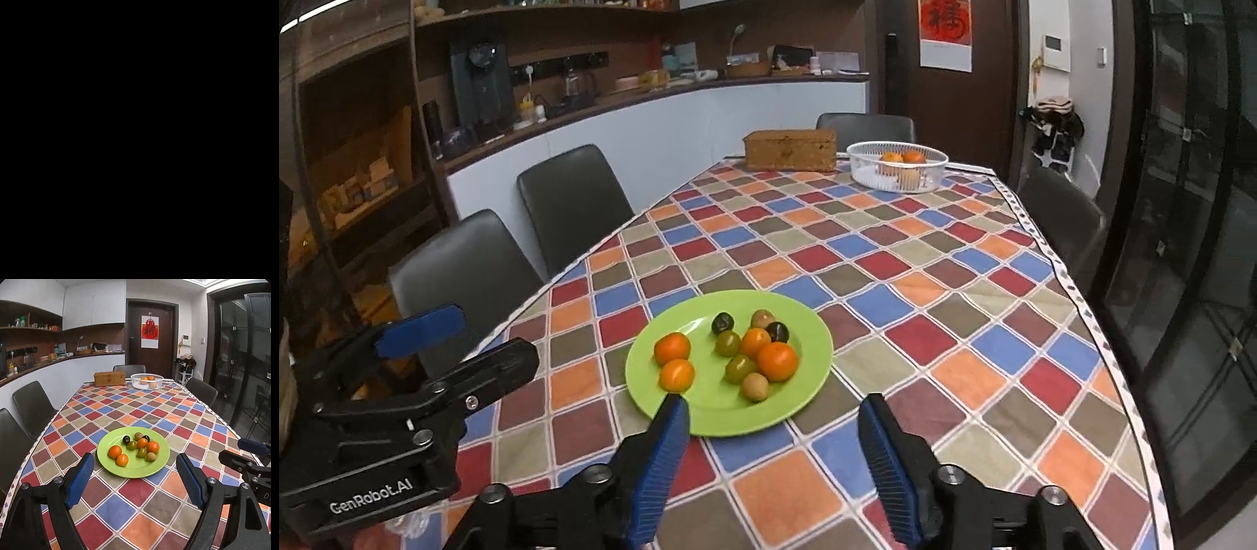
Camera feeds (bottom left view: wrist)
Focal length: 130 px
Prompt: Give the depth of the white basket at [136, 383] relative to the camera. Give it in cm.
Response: 93.5

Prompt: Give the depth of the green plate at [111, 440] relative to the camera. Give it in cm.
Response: 41.8

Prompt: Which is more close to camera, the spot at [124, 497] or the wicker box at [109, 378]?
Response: spot at [124, 497]

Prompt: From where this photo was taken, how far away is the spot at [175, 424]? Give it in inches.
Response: 20.9

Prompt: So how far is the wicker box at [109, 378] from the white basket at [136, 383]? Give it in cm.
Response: 22.9

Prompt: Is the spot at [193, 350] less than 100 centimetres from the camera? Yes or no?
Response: No

